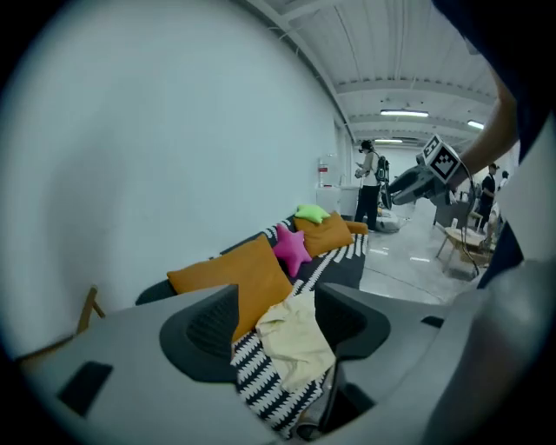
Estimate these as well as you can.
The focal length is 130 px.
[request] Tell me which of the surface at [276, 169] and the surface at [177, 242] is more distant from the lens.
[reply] the surface at [276, 169]
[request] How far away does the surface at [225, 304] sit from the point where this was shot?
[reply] 2.7 inches
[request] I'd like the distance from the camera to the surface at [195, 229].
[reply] 23.3 inches
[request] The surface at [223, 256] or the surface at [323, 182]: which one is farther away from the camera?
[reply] the surface at [323, 182]
